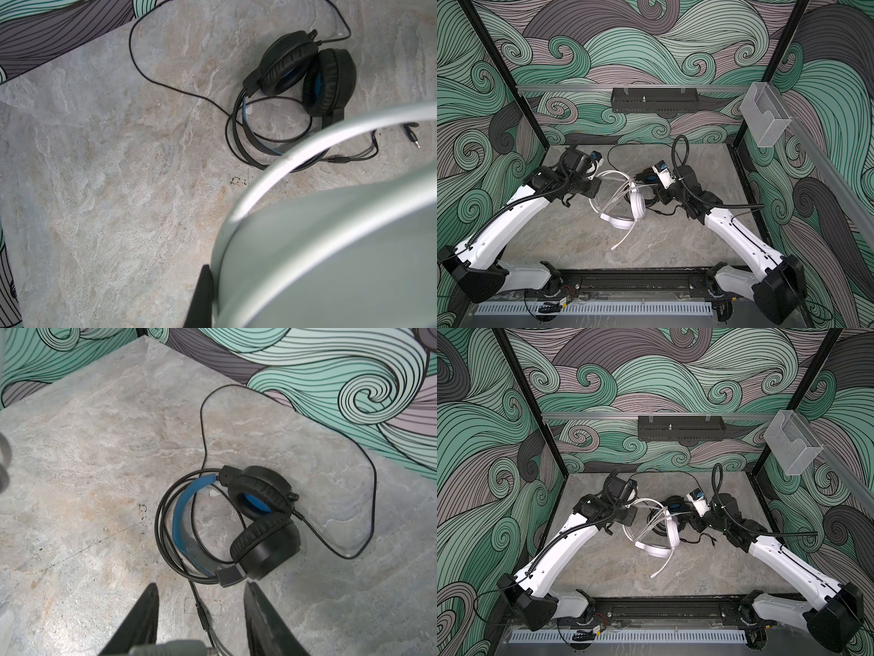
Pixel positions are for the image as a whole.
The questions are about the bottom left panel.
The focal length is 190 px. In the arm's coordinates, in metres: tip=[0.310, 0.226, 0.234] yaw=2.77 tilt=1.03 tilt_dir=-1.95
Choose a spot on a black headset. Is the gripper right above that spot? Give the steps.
Black headset: at (261, 521)
Spot straight below the gripper: (196, 606)
Gap right in the image ≈ 0.083 m
Gap up in the image ≈ 0.086 m
Image right, in the arm's axes = (cos(yaw), sin(yaw)) = (cos(2.77), sin(2.77)) = (-0.932, 0.363)
Image up, in the arm's axes = (-sin(yaw), cos(yaw)) = (-0.363, -0.932)
Move = gap right × image right + gap up × image up = 0.083 × (-0.932, 0.363) + 0.086 × (-0.363, -0.932) = (-0.109, -0.050) m
Goal = tip + move = (0.310, 0.226) + (-0.109, -0.050) = (0.201, 0.176) m
Length of the move = √((-0.109)² + (-0.050)²) = 0.120 m
Lined up (within 0.02 m)? 0.120 ≥ 0.02, so no
